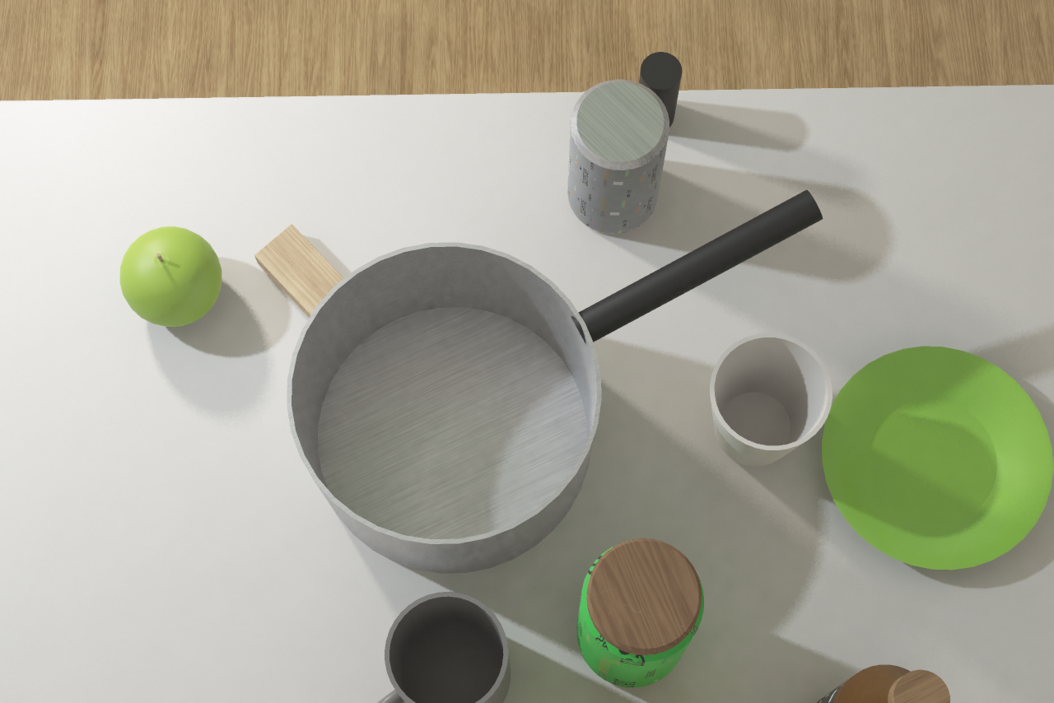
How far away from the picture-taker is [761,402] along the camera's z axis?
119.8cm

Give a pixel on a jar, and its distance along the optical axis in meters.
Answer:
[638,612], 1.003 meters

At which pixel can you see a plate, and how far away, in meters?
(937, 458), 1.185 meters

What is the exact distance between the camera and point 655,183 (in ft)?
3.886

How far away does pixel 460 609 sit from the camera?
110.2 centimetres

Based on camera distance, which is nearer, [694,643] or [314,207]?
[694,643]

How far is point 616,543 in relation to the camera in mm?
1172

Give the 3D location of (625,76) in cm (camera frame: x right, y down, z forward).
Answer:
(11.5, -32.1, 199.4)

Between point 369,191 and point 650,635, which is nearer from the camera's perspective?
point 650,635

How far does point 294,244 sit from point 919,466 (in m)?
0.465

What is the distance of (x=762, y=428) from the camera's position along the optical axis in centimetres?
119.2

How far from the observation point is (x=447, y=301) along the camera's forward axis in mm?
1210

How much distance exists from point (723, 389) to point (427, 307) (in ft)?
0.715

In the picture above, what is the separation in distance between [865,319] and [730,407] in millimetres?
119

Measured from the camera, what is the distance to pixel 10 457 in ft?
3.914

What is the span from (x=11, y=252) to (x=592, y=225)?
42.1cm

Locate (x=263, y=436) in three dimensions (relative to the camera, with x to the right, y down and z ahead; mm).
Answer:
(-184, 60, 1197)

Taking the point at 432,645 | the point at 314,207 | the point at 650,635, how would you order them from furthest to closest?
1. the point at 314,207
2. the point at 432,645
3. the point at 650,635

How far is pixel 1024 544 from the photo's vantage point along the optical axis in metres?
1.170
